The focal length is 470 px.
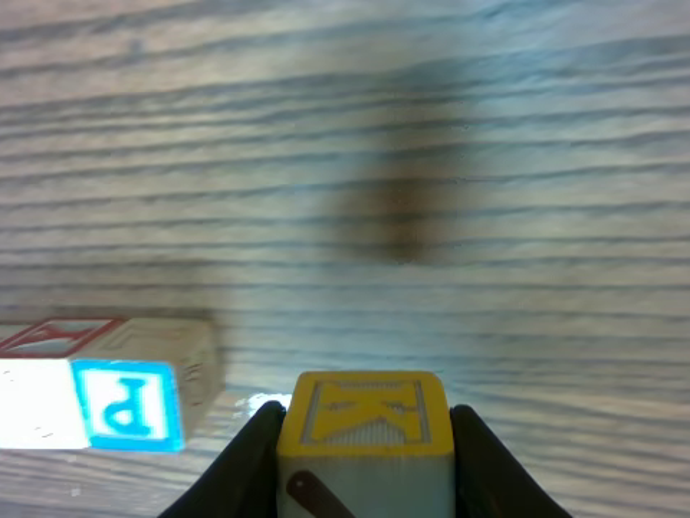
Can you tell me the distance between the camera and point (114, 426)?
0.472ft

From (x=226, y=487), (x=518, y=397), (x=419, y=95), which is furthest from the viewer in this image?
(x=518, y=397)

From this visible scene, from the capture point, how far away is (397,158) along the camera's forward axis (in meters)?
0.14

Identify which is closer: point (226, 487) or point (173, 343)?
point (226, 487)

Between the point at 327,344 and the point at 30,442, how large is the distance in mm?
95

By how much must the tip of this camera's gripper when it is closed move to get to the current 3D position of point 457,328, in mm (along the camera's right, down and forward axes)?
(30, -11, 57)

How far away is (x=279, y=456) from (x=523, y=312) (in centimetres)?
9.8

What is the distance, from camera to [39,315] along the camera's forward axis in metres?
0.17

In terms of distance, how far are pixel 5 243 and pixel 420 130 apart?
14.4 centimetres

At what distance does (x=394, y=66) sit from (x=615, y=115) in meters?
0.07

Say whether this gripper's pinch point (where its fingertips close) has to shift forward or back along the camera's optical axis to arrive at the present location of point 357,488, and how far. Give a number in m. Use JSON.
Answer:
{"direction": "back", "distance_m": 0.018}

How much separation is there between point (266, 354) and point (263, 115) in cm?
7.9

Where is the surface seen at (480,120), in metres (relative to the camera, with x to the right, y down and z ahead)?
(0.039, -0.040, 0.132)

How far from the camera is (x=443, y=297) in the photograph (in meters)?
0.15

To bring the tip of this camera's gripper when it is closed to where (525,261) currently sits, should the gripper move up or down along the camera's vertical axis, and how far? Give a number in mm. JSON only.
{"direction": "up", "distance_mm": 34}

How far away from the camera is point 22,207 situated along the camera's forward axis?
0.529ft

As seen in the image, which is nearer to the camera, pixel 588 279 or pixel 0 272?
pixel 588 279

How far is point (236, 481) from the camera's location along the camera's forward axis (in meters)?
0.07

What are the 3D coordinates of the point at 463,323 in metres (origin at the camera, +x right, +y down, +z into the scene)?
(0.039, 0.021, 0.151)

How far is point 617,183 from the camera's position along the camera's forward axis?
13.1 centimetres

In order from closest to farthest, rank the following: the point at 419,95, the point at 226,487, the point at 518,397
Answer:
the point at 226,487 → the point at 419,95 → the point at 518,397

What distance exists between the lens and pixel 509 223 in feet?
0.46

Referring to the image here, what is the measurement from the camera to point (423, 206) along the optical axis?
0.14 metres

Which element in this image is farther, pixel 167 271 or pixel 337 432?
pixel 167 271

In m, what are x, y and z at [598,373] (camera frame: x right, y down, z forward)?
(0.085, 0.038, 0.149)

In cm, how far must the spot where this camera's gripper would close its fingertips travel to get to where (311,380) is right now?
1.8
